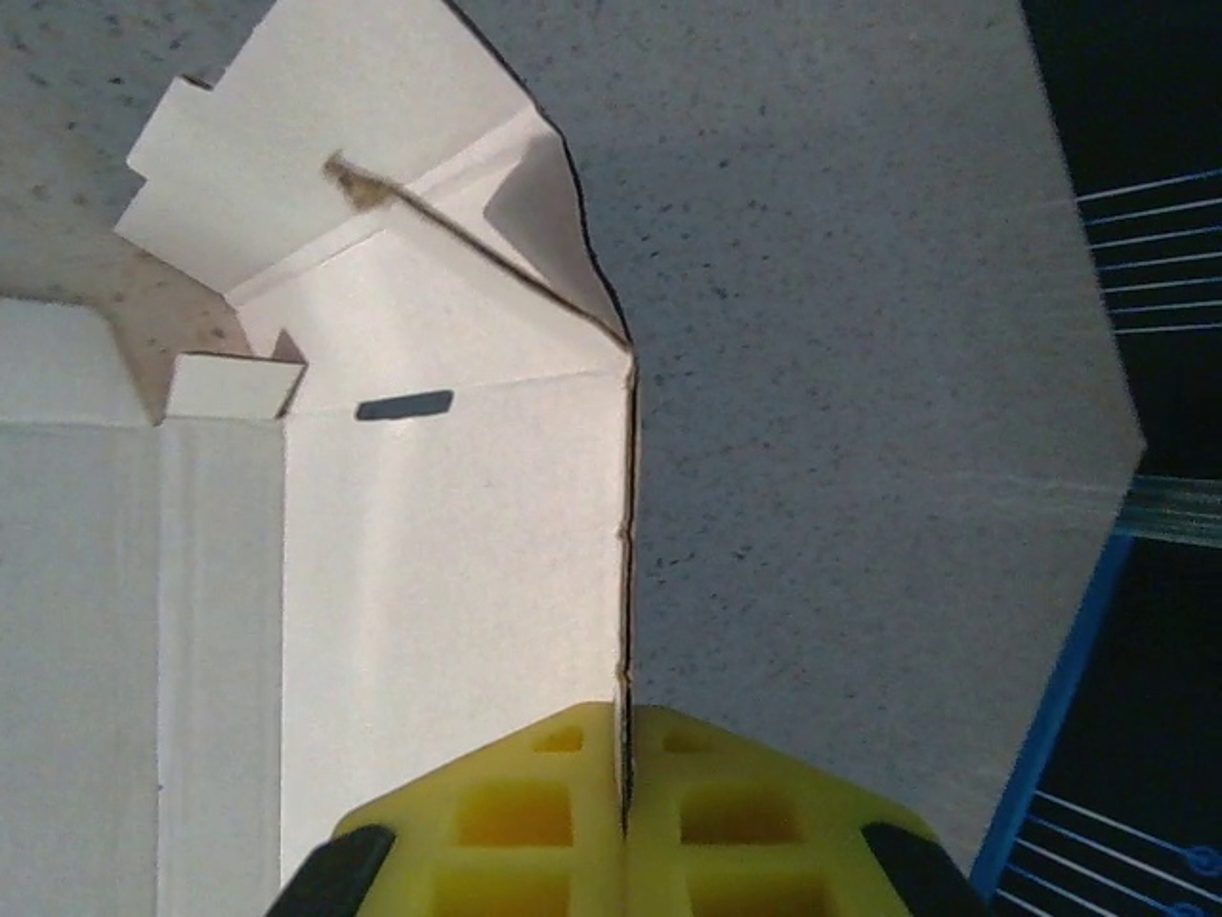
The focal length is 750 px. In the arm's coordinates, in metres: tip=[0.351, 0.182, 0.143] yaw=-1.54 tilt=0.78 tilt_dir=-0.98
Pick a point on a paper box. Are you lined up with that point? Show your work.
Paper box: at (340, 572)
Spot straight below the gripper: (347, 596)
Error right in the picture ≈ 0.001 m
Error up in the picture ≈ 0.004 m
Picture right, in the arm's axes = (cos(yaw), sin(yaw)) = (cos(-1.54), sin(-1.54)) = (0.031, -1.000)
Picture up, in the arm's axes = (-sin(yaw), cos(yaw)) = (1.000, 0.031)
Move = error right · picture right + error up · picture up = 0.001 · (0.031, -1.000) + 0.004 · (1.000, 0.031) = (0.004, -0.001) m
Target = tip + move = (0.351, 0.182) + (0.004, -0.001) = (0.355, 0.181) m
Length of the move = √(0.004² + (-0.001)²) = 0.004 m
Lined up (within 0.02 m)? 0.004 < 0.02, so yes
